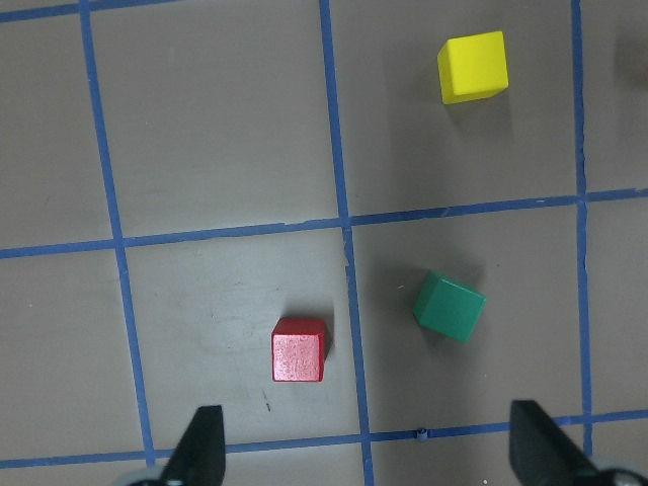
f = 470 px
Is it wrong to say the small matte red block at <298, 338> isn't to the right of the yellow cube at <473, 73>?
no
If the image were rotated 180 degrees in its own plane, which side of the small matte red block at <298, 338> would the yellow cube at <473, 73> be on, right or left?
left
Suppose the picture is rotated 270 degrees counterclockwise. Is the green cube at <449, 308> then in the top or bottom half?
bottom
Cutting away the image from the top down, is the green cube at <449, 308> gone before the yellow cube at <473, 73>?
no
